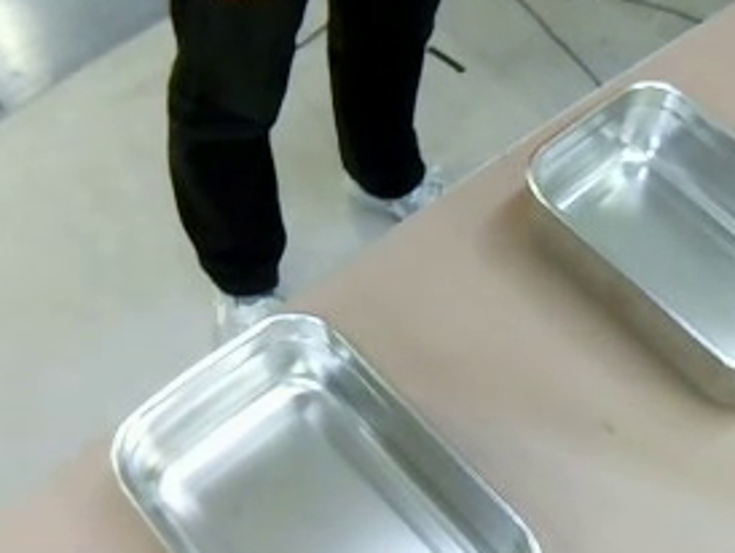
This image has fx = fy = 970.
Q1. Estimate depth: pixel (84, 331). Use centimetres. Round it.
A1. Roughly 157 centimetres.

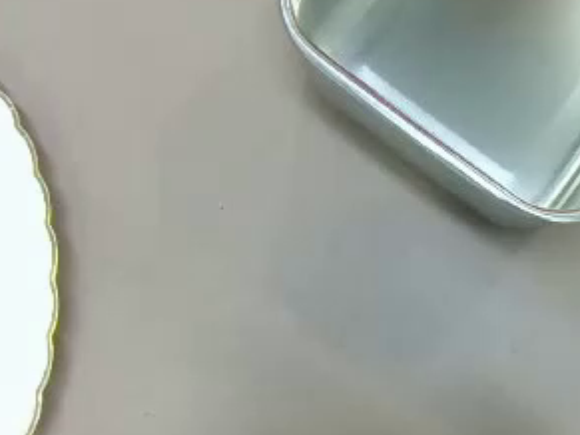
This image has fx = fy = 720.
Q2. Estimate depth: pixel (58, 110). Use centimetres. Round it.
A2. Roughly 27 centimetres.

